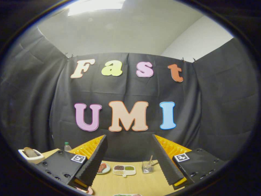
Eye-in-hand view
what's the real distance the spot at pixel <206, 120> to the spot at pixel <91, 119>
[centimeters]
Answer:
110.6 cm
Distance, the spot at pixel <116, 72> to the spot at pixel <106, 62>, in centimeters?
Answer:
19.7 cm
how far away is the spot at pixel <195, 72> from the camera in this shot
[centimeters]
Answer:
85.8 cm
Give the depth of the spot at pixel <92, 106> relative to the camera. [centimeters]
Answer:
74.0 cm
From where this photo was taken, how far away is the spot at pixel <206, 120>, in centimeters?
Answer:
61.7 cm
